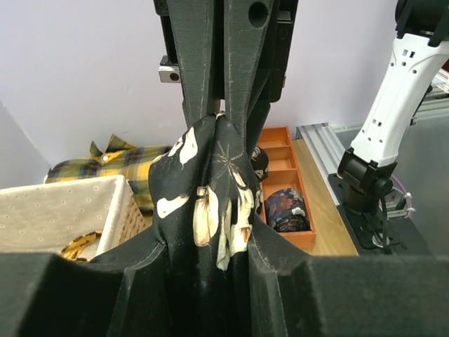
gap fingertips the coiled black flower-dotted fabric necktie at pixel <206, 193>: 59 mm.
